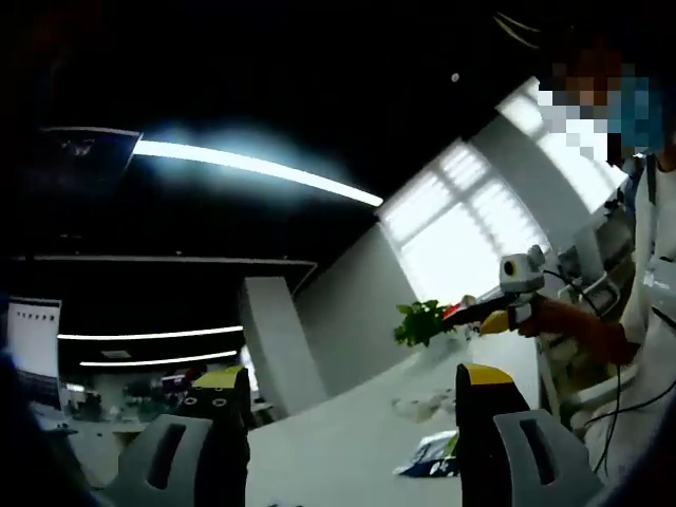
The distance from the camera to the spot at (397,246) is 2.93 meters.
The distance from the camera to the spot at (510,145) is 1.76 meters.
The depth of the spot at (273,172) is 1.71 meters.
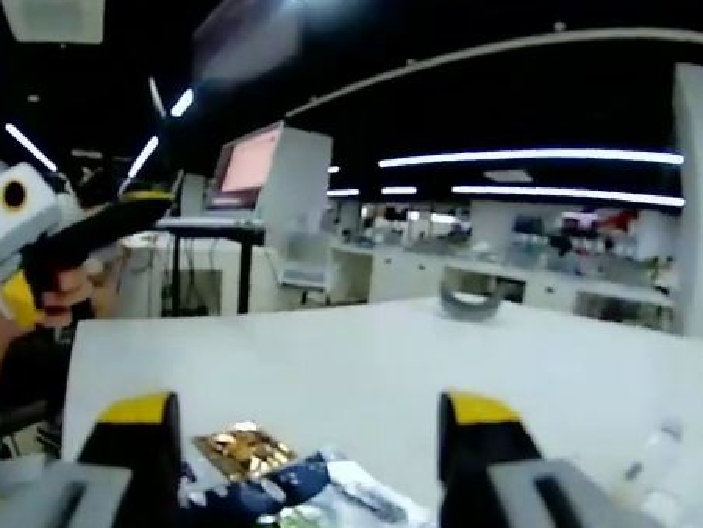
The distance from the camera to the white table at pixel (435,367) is 0.46 meters.
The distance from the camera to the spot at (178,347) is 0.40 meters.
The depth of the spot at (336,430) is 0.27 meters.
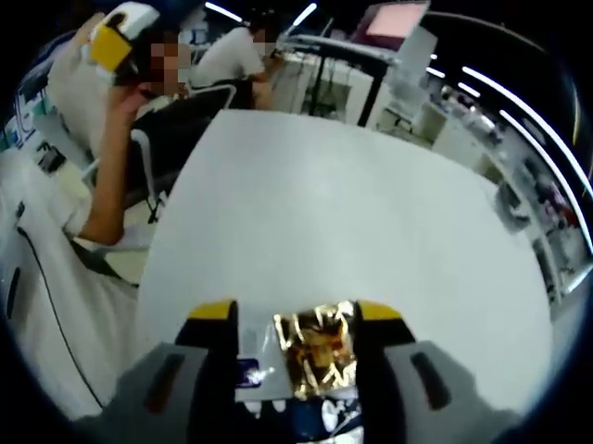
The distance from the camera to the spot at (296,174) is 0.22 meters.
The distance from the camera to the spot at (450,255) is 0.20 meters.
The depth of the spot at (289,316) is 0.12 meters.
